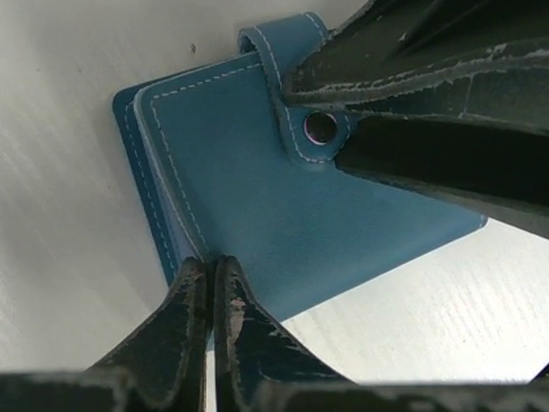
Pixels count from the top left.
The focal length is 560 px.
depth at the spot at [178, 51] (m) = 0.16
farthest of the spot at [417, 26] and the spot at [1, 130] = spot at [1, 130]
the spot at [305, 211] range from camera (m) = 0.16
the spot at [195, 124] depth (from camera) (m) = 0.14
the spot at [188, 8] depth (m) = 0.16
